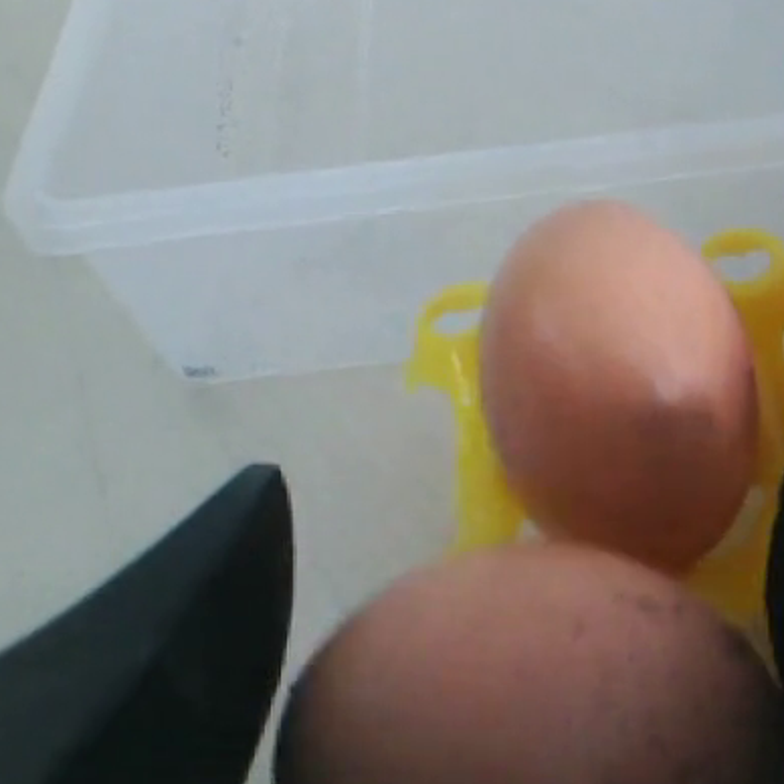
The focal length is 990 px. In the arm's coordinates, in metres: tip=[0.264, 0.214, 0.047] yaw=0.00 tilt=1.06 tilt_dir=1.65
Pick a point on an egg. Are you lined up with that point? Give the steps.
Egg: pixel (530, 673)
Where the gripper would land, going straight down: (571, 702)
Gap right in the image ≈ 0.003 m
Gap up in the image ≈ -0.023 m (measured parallel to the ground, though from here the point appears above the landing spot)
Image right, in the arm's axes = (cos(yaw), sin(yaw)) = (cos(0.00), sin(0.00)) = (1.000, 0.000)
Image up, in the arm's axes = (-sin(yaw), cos(yaw)) = (0.000, 1.000)
Move = gap right × image right + gap up × image up = 0.003 × (1.000, 0.000) + (-0.023) × (0.000, 1.000) = (0.003, -0.023) m
Goal = tip + move = (0.264, 0.214) + (0.003, -0.023) = (0.267, 0.191) m
Length of the move = √(0.003² + (-0.023)²) = 0.023 m
Lined up (within 0.02 m)? 0.023 ≥ 0.02, so no
